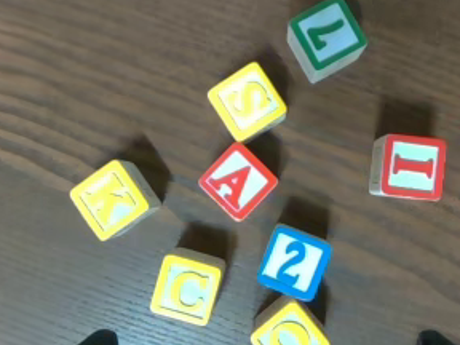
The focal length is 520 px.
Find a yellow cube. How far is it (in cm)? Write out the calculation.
Location: (245, 98)
Endpoints: (231, 77), (265, 129)
Size in pixels = sqrt((265 - 231)^2 + (129 - 77)^2) = 62 px
True size: about 3.1 cm
Depth = focal length * true size / size in pixels = 520 * 3.1 / 62 = 26.0 cm
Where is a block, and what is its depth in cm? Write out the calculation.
Location: (326, 39)
Endpoints: (296, 55), (355, 22)
Size in pixels = sqrt((355 - 296)^2 + (55 - 22)^2) = 68 px
True size: about 3.3 cm
Depth = focal length * true size / size in pixels = 520 * 3.3 / 68 = 25.2 cm
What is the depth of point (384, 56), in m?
0.287
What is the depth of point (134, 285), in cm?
28.6
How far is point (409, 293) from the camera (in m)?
0.284
